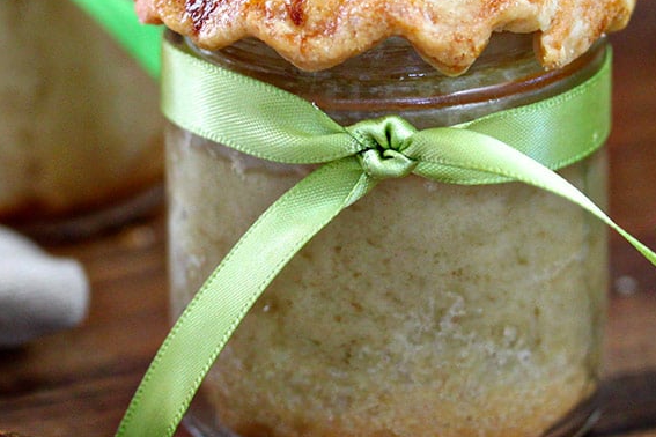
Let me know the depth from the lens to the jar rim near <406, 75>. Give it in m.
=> About 0.362 metres
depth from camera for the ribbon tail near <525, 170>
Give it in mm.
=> About 356 millimetres
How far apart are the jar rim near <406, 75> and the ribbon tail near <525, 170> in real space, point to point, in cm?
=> About 2.2 centimetres
